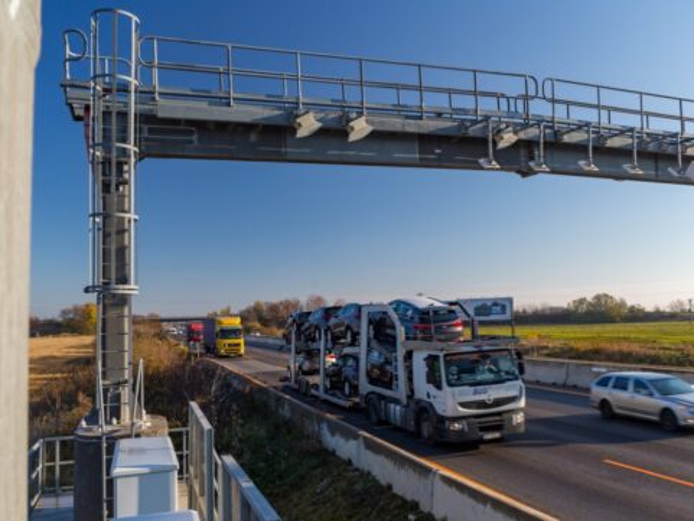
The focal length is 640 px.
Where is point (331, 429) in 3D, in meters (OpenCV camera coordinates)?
(-0.40, 4.32, 16.36)

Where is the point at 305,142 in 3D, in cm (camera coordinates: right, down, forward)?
(-109, -312, 1687)

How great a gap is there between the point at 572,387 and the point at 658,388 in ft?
32.8

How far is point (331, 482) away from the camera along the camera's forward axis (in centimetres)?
1408

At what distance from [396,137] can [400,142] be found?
17 cm

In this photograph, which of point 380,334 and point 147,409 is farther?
point 147,409

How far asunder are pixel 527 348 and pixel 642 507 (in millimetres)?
36354

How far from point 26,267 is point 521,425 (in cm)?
1527

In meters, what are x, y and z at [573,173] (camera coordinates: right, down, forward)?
(6.97, -2.67, 19.32)

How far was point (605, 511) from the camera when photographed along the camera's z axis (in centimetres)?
1018

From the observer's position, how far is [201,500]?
9106 millimetres

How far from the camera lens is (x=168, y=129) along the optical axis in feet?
50.6

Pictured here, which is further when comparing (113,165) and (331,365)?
(331,365)

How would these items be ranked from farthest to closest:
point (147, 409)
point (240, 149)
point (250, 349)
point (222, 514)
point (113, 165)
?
point (250, 349) → point (147, 409) → point (240, 149) → point (113, 165) → point (222, 514)

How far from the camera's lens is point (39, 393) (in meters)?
28.3

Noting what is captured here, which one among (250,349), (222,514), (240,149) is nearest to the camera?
(222,514)

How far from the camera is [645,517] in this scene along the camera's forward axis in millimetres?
9822

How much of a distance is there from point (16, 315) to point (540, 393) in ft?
85.4

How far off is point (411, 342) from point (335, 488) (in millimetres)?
4476

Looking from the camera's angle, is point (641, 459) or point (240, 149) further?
point (240, 149)

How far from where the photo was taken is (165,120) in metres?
15.4

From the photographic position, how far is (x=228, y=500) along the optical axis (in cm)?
709

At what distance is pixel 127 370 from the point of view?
1179 centimetres
